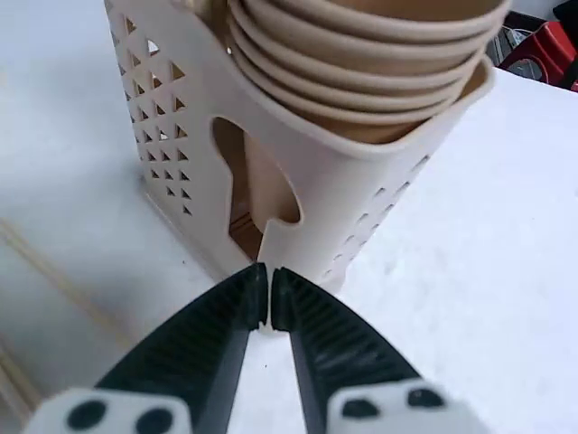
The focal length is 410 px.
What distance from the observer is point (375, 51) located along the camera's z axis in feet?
0.290

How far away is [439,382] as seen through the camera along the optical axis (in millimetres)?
233

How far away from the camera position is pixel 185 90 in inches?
5.75

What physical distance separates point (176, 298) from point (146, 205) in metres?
0.067

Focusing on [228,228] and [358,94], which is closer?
[358,94]

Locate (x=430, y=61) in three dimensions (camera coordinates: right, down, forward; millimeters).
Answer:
(30, -35, 93)

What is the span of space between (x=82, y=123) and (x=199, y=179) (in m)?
0.158

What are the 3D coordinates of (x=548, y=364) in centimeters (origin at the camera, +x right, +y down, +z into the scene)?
(15.4, 9.0, 25.0)

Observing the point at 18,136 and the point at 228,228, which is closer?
the point at 228,228

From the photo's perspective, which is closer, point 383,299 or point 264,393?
point 264,393

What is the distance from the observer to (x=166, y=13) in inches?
4.96

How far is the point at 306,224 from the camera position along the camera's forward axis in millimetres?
136

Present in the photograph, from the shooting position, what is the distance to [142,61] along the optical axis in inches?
6.39

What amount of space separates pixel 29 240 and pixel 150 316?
0.280ft

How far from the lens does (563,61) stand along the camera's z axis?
3.398 ft

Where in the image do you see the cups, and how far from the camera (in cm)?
(361,54), 9.0 cm

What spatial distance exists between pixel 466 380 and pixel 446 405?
18.7 centimetres

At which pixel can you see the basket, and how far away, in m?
(181, 136), 0.173 m

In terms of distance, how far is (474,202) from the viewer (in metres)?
0.312
